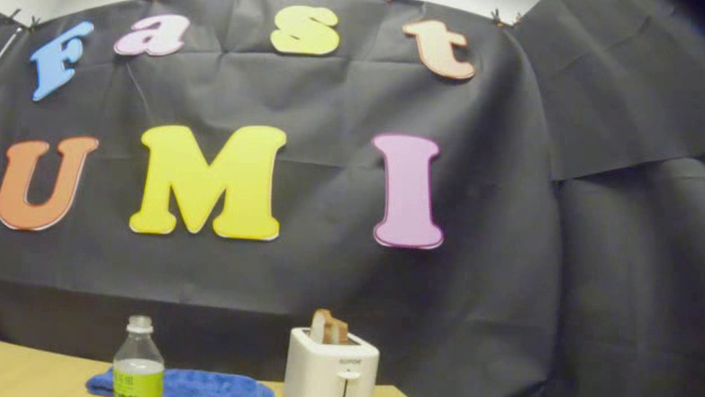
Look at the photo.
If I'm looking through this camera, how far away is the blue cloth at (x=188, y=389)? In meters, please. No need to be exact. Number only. 0.51
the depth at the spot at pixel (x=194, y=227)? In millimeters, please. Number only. 749
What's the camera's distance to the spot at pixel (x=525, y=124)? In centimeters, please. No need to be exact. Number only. 96
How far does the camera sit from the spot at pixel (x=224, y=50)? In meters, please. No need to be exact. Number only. 0.95
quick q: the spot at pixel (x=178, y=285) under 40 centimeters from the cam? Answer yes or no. no
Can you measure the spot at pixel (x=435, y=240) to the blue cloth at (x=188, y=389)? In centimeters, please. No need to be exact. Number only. 63
